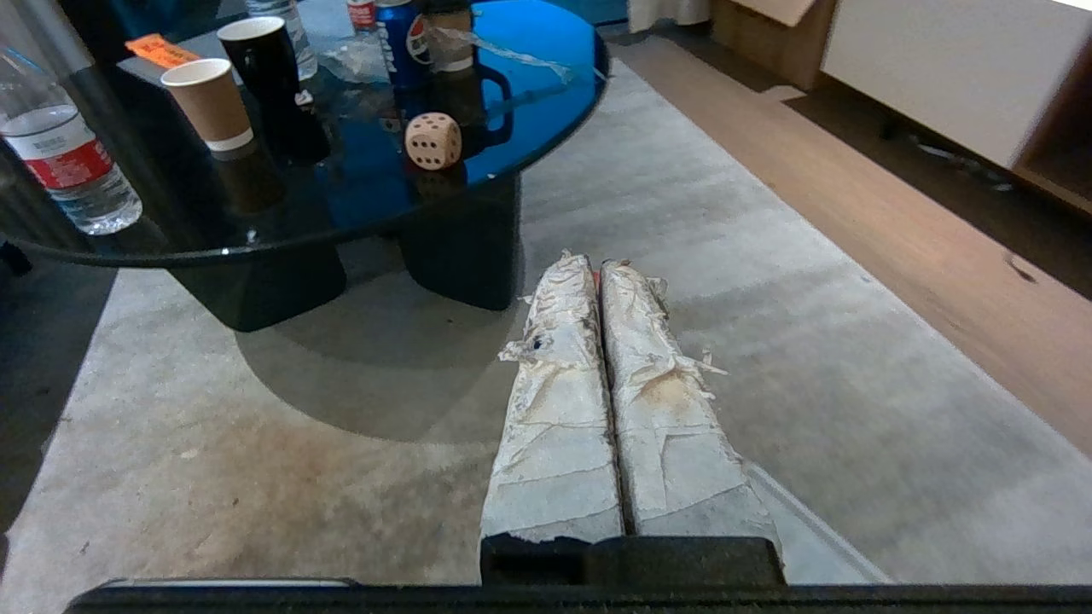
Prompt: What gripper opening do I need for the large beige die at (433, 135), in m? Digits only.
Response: 0.064

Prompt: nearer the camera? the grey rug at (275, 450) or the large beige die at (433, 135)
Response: large beige die

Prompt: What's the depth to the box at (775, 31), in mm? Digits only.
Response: 1709

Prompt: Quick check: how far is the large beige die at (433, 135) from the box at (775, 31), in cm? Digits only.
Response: 153.7

